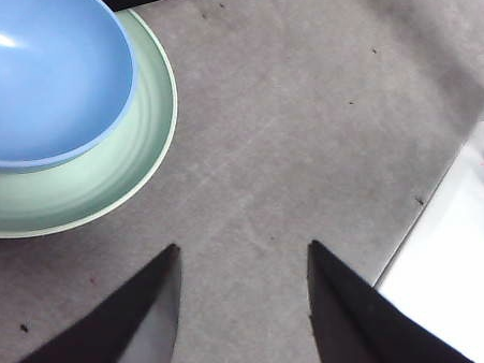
Along the horizontal axis, is the blue bowl at pixel [15, 69] right of the end effector? Answer in JSON.
Answer:
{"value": false}
After the gripper moves 170 millimetres in its pointing direction, are the fingertips short of the point level with the blue bowl at pixel [15, 69]? Answer in JSON.
Answer:
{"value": true}
